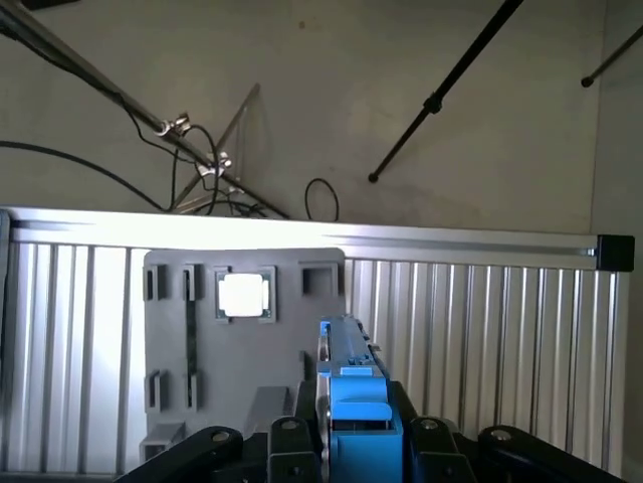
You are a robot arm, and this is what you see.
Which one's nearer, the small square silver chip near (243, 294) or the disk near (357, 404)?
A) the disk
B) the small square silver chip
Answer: A
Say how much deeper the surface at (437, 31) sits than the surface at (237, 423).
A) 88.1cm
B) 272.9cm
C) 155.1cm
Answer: A
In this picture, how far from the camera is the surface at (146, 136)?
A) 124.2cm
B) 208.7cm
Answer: A
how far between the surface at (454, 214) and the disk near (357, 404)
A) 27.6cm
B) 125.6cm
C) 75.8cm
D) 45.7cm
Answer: B
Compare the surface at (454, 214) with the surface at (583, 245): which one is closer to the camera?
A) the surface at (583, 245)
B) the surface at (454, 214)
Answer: A
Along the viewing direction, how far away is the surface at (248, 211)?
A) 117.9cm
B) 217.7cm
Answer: A
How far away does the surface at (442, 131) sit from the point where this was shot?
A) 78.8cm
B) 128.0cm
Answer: B
